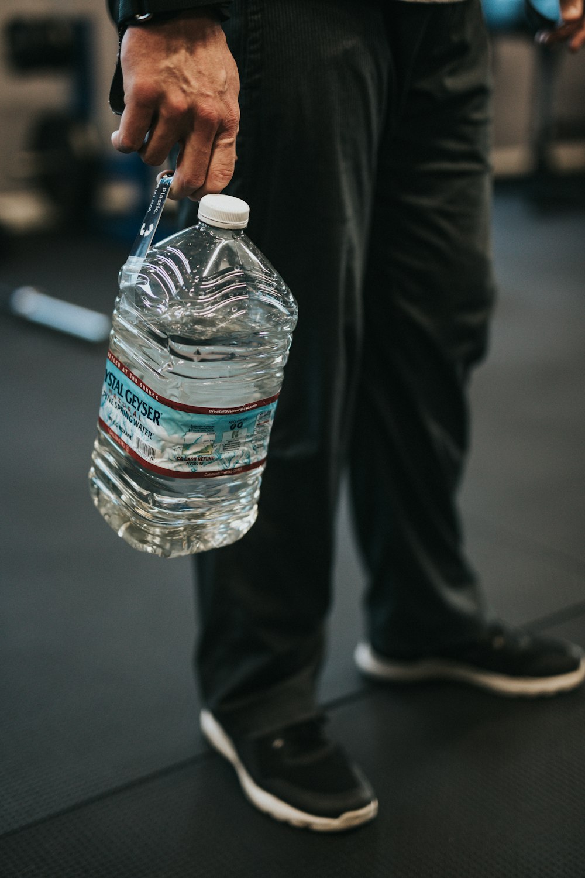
**Question:** What's the depth to the blue and white label?
Options: 102.7 cm | 216.1 cm | 454.3 cm | 48.9 cm
**Answer:** 102.7 cm

**Question:** In this picture, how far from the camera is the black sneaker at [296, 775]?
Options: 86.7 cm | 126.4 cm
**Answer:** 126.4 cm

**Question:** distance from camera to the spot at pixel [168, 422]?
Options: 187.5 cm | 102.7 cm
**Answer:** 102.7 cm

